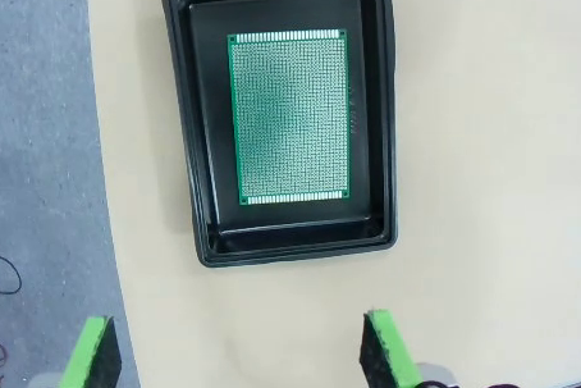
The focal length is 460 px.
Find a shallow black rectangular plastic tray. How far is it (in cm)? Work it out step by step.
Location: (209, 8)
Opposite edges: (182, 124), (393, 103)
Apparent size = sqrt((393 - 182)^2 + (124 - 103)^2) = 212 px
Actual size ≈ 13.5 cm
Distance from the camera = focal length * actual size / apparent size = 460 * 13.5 / 212 = 29.3 cm
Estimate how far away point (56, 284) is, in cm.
136.9
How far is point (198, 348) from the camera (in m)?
0.378
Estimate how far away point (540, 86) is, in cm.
30.0
